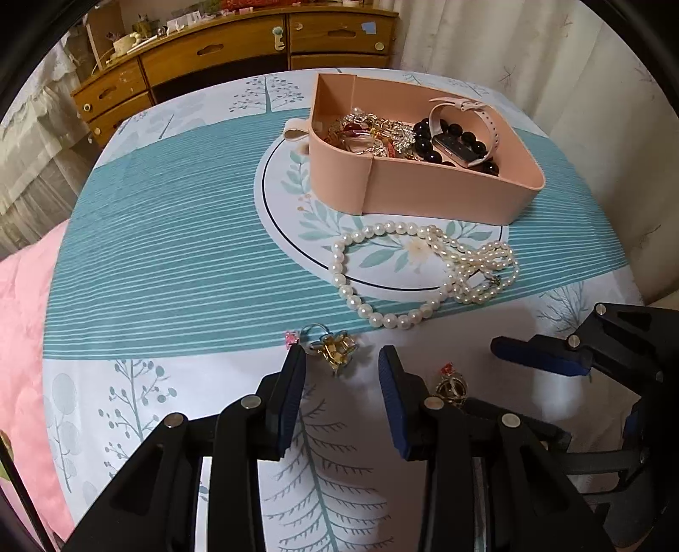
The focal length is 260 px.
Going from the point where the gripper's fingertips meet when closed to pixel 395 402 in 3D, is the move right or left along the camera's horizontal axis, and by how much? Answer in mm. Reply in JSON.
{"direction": "right", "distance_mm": 21}

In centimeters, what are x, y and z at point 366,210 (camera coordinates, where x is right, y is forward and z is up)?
(1.8, 16.4, 5.0)

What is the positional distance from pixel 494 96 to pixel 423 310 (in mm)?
443

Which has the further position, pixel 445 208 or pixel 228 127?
pixel 228 127

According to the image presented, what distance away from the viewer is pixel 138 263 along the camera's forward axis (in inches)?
5.71

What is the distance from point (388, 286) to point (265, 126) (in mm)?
189

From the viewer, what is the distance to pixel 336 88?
0.184 metres

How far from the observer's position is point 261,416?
0.245ft

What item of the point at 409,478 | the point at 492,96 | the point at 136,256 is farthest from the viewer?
the point at 492,96

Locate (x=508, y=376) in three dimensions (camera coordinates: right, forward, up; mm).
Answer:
(103, 127, -53)

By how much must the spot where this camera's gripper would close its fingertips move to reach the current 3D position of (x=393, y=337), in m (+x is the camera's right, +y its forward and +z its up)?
(0.030, 0.005, 0.008)

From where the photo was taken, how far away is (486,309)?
0.472 feet

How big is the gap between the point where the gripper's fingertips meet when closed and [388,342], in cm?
2.7

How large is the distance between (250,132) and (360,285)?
0.179m

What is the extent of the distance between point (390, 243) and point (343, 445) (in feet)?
0.389

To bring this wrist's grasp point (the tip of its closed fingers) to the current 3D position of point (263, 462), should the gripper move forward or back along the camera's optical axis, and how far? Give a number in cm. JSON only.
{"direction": "back", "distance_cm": 2.5}

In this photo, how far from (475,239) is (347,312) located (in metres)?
0.106

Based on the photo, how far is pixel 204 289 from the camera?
0.461 ft

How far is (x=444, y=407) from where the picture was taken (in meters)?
0.073

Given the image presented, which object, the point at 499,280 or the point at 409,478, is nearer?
the point at 409,478

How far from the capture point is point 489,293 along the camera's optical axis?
14.5 centimetres

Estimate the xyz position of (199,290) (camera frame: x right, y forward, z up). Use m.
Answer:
(-0.082, 0.140, -0.001)

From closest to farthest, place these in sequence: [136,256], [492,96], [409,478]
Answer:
[409,478], [136,256], [492,96]

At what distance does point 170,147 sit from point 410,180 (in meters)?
0.232

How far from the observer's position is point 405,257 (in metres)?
0.155

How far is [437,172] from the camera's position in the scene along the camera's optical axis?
5.06 inches
